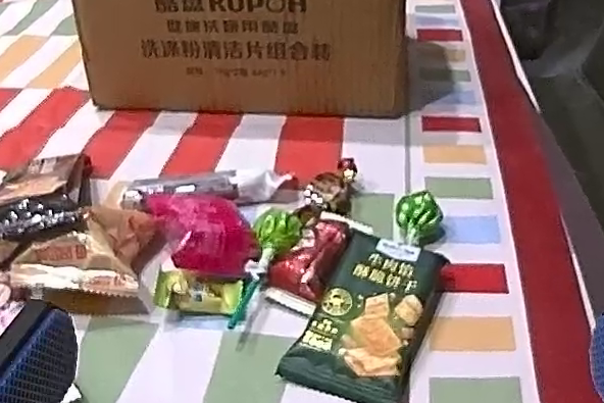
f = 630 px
A horizontal scan of the image sees the pink pouch before the green cracker packet at (355, 351). At which edge, left or right, does the scan finish?
Right
If a cloth is pulled across the picture starting from the left edge, which gets covered first: the green cracker packet at (355, 351) or the pink pouch?
The pink pouch
Compared with the green cracker packet at (355, 351), does the pink pouch have more room between it and the photo's bottom edge?
Yes
Measuring in pixels up from the bottom edge of the photo, is the green cracker packet at (355, 351) at a greater height than the pink pouch?
No
